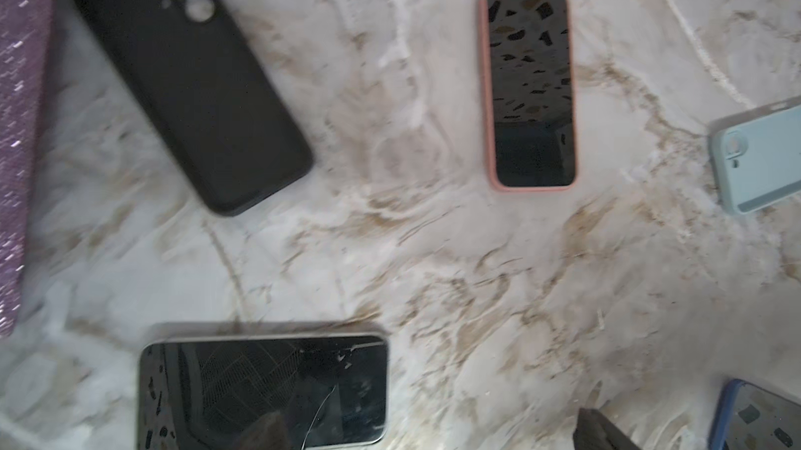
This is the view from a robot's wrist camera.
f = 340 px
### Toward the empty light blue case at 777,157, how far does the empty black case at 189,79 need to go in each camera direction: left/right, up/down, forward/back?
right 47.9 cm, down 2.0 cm, forward 10.8 cm

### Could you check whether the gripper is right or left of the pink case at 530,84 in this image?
left

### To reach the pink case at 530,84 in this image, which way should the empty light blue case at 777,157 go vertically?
up

